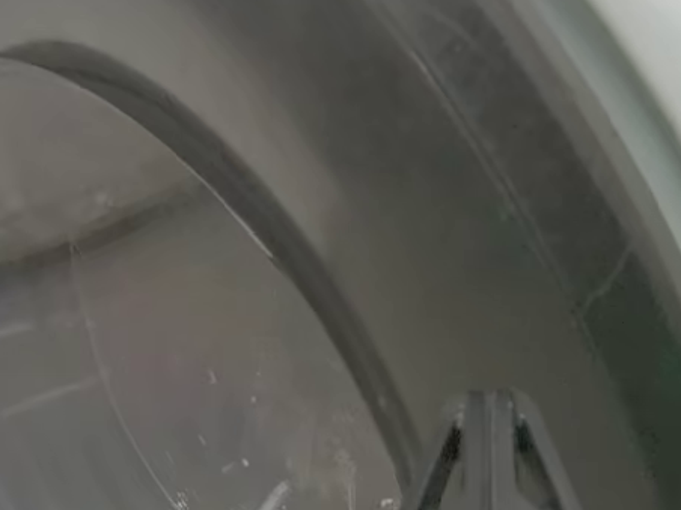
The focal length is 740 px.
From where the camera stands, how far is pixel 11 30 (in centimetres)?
20.5

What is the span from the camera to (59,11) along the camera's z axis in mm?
186

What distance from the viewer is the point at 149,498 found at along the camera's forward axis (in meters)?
0.339

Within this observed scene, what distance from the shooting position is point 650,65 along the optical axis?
0.122 m

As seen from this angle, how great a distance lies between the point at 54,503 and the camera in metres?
0.345

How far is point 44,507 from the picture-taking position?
346mm
